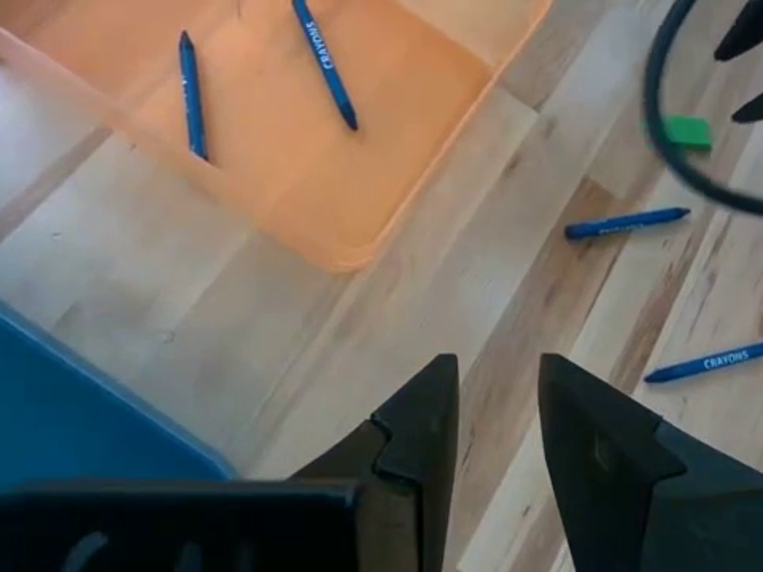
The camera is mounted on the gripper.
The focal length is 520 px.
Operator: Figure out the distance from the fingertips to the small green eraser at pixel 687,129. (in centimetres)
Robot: 30.3 centimetres
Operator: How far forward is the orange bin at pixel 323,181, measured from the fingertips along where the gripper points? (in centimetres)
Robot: 19.0 centimetres
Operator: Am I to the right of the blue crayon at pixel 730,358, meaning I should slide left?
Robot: no
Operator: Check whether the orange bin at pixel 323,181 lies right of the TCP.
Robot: no
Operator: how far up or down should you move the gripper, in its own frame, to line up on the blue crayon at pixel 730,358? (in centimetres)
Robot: down: 8.8 centimetres
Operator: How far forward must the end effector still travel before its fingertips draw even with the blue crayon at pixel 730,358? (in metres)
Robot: 0.180 metres
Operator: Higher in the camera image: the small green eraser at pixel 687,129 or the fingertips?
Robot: the small green eraser at pixel 687,129
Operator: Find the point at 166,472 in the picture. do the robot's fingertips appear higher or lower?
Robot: higher
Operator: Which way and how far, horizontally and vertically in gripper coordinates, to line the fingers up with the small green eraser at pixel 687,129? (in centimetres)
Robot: right: 14.2 centimetres, up: 4.0 centimetres
